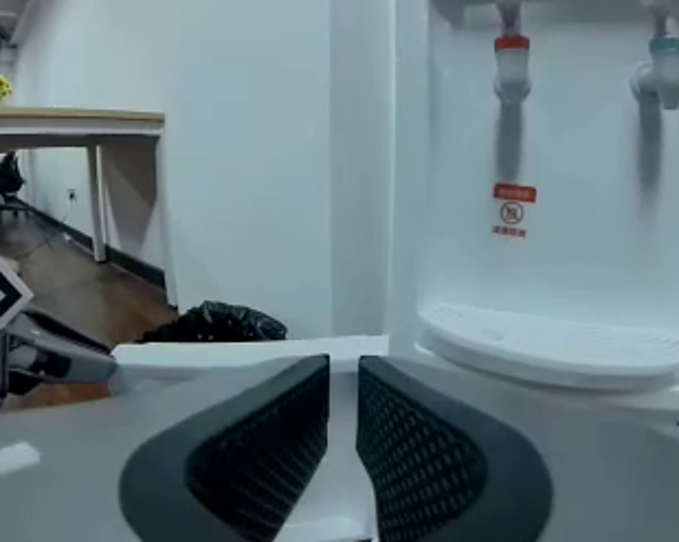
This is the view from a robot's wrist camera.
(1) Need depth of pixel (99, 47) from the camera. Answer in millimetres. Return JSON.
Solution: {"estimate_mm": 1257}
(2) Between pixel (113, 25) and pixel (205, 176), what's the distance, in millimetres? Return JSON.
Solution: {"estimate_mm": 1358}
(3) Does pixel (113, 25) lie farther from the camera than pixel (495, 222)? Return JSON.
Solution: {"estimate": true}
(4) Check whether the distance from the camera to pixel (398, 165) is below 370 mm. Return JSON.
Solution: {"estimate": true}
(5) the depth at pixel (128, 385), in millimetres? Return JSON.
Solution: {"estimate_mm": 284}
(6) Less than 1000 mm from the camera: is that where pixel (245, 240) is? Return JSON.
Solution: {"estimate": true}
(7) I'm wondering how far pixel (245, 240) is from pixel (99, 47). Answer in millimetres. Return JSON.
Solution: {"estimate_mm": 1626}
